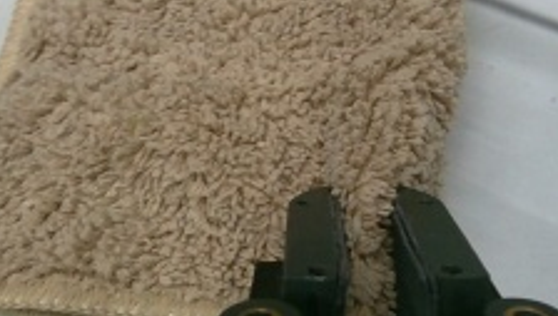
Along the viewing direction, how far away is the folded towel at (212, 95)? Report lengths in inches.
5.3 in
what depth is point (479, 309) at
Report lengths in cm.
7.0 cm
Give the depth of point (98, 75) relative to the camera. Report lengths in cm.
14.8 cm
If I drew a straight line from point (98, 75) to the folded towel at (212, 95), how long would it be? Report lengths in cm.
3.5 cm
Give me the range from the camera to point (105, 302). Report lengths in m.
0.098 m
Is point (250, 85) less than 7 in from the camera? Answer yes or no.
Yes
